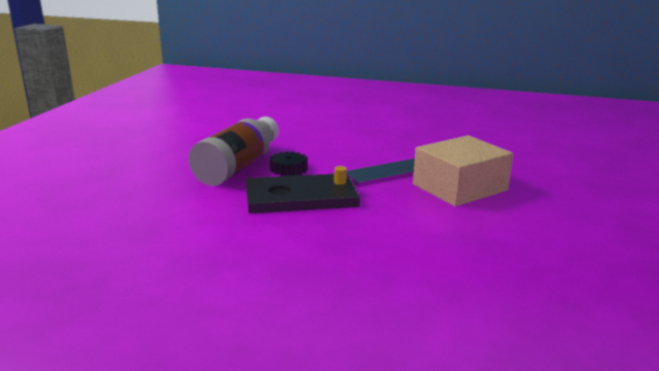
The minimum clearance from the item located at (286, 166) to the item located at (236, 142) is 1 cm.
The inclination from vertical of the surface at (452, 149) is 90°.
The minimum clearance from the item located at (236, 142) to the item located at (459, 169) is 16 cm.
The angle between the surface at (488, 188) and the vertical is 0°.
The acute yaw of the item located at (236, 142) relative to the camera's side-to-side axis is 66°.
